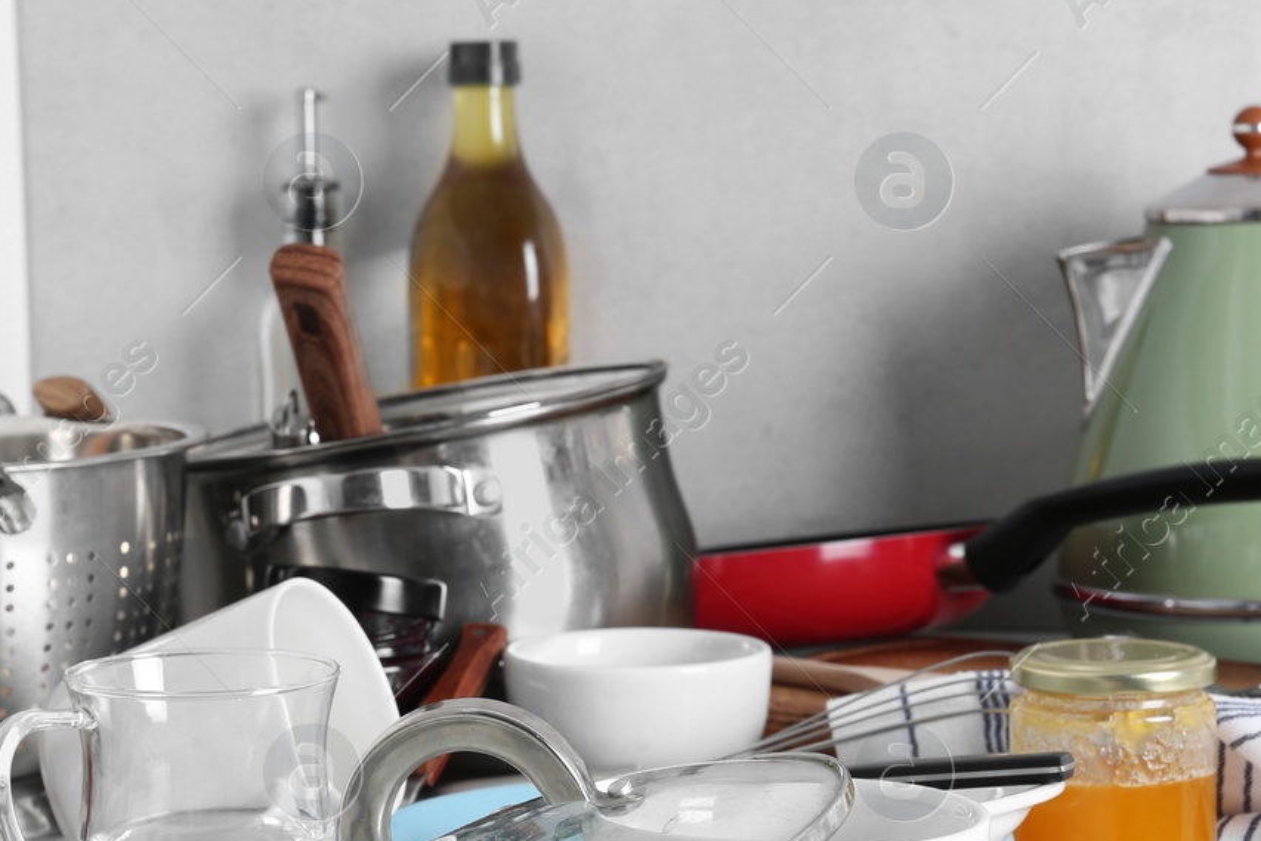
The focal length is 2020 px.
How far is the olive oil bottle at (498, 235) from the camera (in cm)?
126.9
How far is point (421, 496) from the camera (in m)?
0.97
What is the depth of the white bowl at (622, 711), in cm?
88.4
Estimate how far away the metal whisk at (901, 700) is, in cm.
88.1
